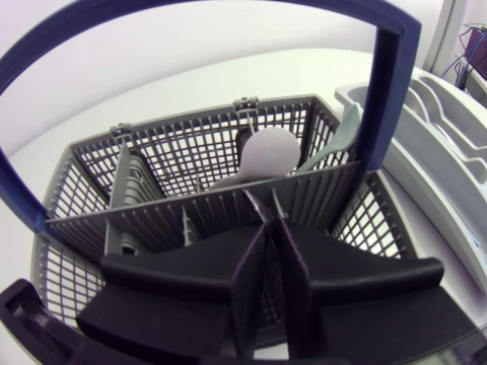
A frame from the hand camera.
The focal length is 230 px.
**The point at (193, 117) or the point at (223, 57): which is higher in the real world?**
The point at (193, 117).

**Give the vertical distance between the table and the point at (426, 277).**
16.9 centimeters.

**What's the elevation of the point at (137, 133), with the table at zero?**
11.3 centimeters.

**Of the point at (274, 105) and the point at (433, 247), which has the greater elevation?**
The point at (274, 105).

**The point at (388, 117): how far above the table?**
15.4 centimeters.

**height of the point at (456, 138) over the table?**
1.5 centimeters.

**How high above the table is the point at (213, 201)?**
11.3 centimeters.

